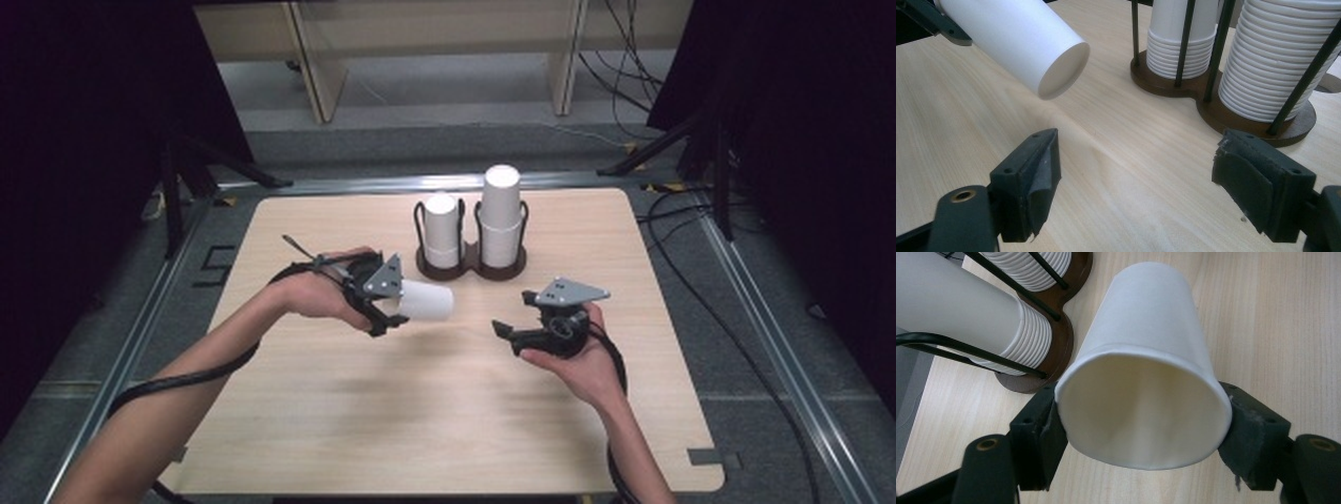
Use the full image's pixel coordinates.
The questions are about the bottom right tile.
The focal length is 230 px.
point (1194, 441)/point (1280, 439) farther from lens: Point (1194, 441)
front-most of point (1024, 338), point (1015, 448): Point (1015, 448)
estimated depth of point (1295, 474): 5.6 centimetres
measured distance point (1144, 492) to point (1280, 439): 14.9 centimetres
